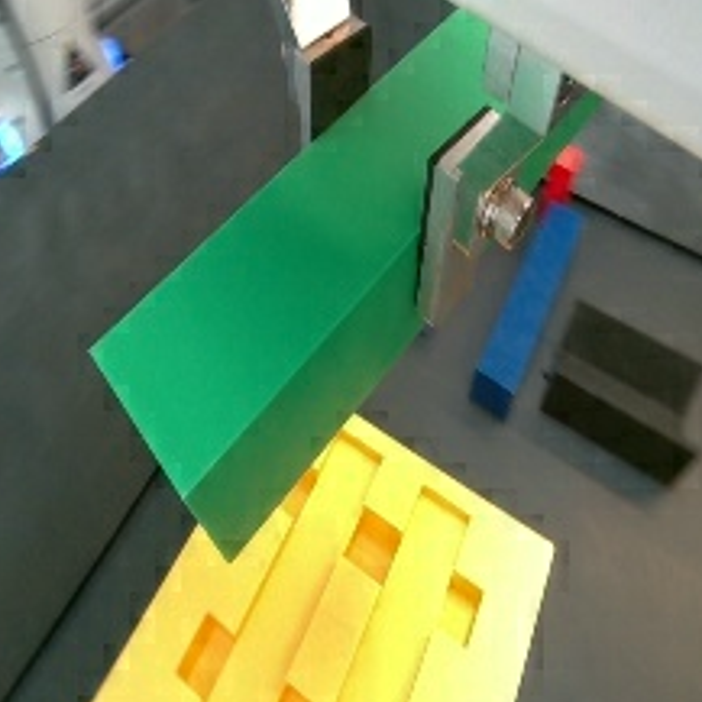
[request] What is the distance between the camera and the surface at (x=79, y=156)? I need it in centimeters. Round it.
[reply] The camera is 40 centimeters from the surface at (x=79, y=156).
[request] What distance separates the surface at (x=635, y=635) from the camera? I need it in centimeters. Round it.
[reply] Estimated at 38 centimeters.
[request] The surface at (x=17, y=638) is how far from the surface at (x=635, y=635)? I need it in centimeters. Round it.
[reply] That's roughly 46 centimeters.
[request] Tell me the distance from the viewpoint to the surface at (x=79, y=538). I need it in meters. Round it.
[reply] I'd estimate 0.39 meters.
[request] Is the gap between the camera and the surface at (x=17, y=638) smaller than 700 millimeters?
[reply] yes
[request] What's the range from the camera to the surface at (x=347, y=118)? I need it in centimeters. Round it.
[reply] Depth: 15 centimeters.
